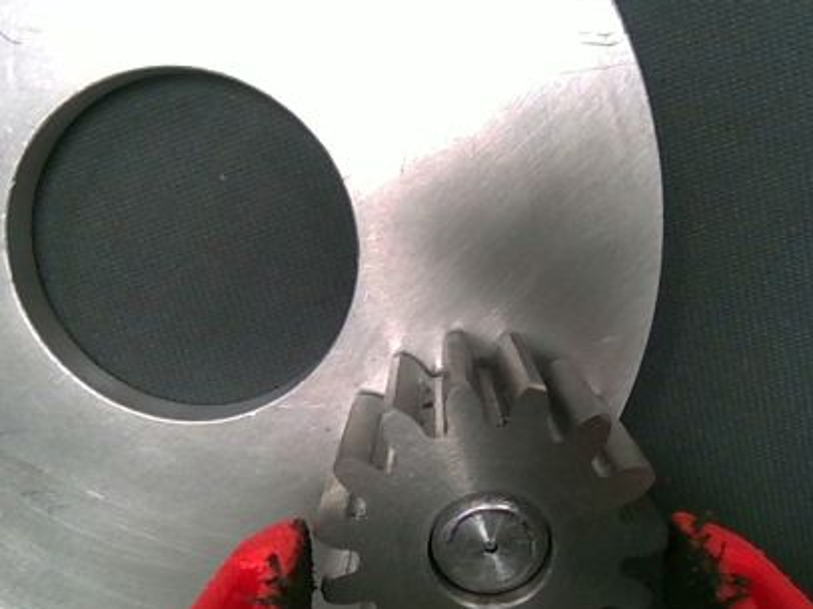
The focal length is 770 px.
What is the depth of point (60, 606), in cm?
12.3
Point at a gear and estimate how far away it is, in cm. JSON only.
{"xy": [484, 504], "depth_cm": 8.7}
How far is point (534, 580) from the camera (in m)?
0.089
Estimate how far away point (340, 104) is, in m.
0.105
